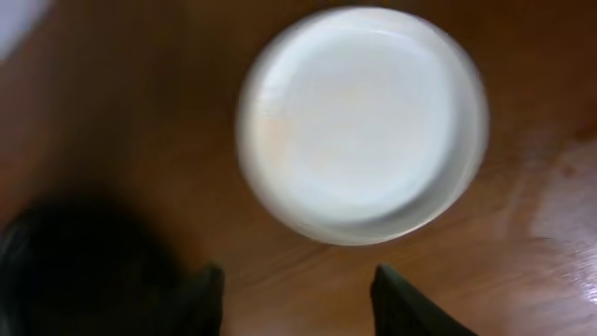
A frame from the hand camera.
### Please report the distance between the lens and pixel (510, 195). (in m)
About 0.239 meters.

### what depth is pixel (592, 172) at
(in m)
About 0.221 meters.

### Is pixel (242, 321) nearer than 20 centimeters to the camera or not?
No.

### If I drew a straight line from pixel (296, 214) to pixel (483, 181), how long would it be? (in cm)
About 16.2 centimeters.

